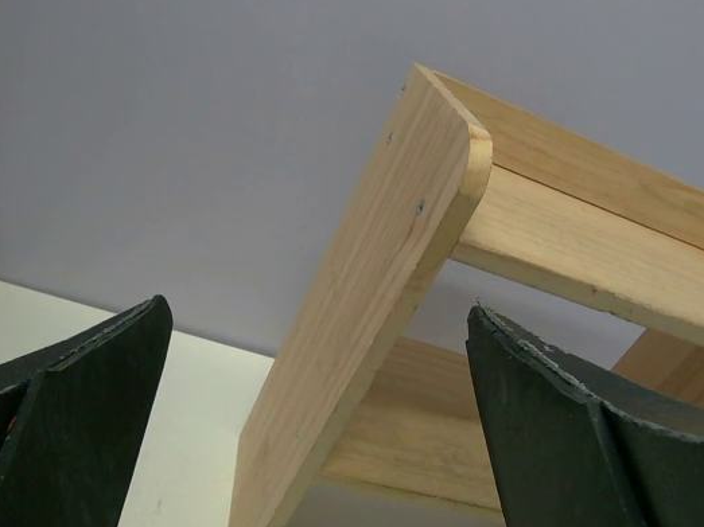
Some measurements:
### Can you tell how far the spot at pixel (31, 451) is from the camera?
8.3 cm

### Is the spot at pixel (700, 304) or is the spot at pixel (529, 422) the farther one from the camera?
the spot at pixel (700, 304)

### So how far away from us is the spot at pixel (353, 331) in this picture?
36.8 cm

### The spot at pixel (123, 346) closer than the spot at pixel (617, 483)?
no

